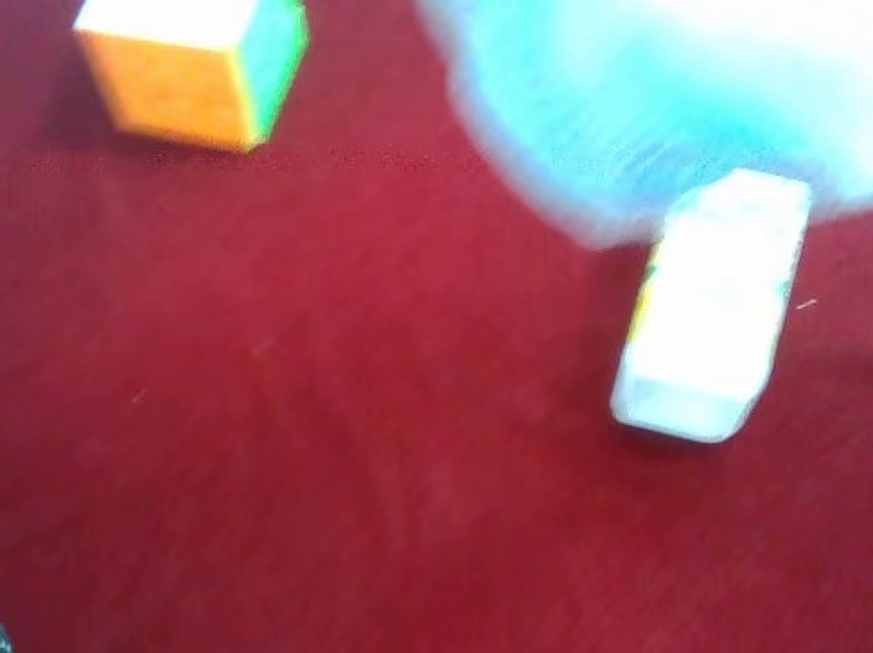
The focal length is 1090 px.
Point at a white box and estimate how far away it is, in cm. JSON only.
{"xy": [705, 314], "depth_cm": 35.4}
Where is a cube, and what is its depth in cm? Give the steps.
Location: (193, 63)
Endpoints: (94, 76), (295, 76)
Apparent size = 295 - 94 = 201 px
True size ≈ 8.0 cm
Depth = focal length * true size / apparent size = 1090 * 8.0 / 201 = 43.4 cm
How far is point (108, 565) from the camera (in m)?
0.364
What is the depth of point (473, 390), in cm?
39.0
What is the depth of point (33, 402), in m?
0.391
